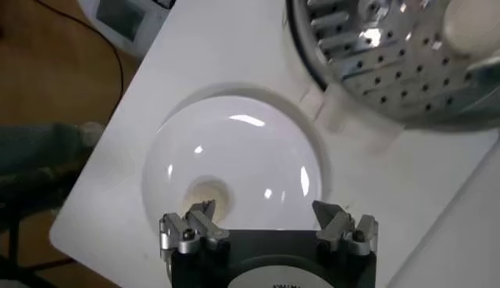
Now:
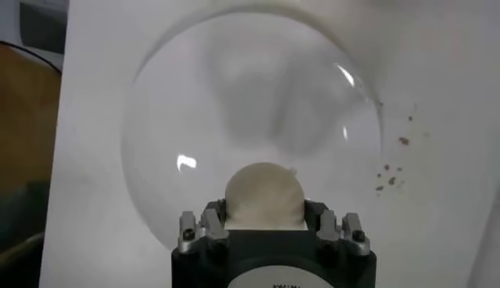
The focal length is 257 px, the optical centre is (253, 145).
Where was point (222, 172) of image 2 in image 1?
[206, 192]
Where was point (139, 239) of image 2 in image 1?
[133, 214]
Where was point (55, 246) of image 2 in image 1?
[76, 196]
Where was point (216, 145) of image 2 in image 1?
[209, 173]
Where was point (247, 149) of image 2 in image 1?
[229, 183]
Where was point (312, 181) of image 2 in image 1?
[265, 221]
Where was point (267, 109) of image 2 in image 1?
[252, 162]
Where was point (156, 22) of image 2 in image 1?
[201, 79]
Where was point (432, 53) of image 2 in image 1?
[377, 168]
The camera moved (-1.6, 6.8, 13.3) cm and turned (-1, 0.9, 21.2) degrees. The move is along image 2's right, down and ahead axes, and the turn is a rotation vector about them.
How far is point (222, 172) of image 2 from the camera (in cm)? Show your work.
In image 1: (206, 192)
Lens distortion: small
With the camera's turn undone = (206, 192) rotated by (1, -0.9, -21.2) degrees = (221, 202)
Disparity in y = 202 - 172 = 30 px
Pixels from centre = 202 - 145 = 57 px
Depth = (focal length * move down - pixels from centre * move ahead) / disparity = (257 * 6.8 - 57 * 13.3) / 30 = (1747.6 - 758.1) / 30 = 989.5 / 30 = 33.0 cm
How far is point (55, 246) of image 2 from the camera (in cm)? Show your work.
In image 1: (76, 196)
Lens distortion: small
With the camera's turn undone = (76, 196) rotated by (1, -0.9, -21.2) degrees = (101, 253)
Disparity in x = 101 - 55 = 46 px
Pixels from centre = 101 - 253 = -152 px
Depth = (focal length * move right - pixels from centre * move ahead) / disparity = (257 * (-1.6) - (-152) * 13.3) / 46 = (-411.2 - (-2021.6)) / 46 = 1610.4 / 46 = 35.0 cm
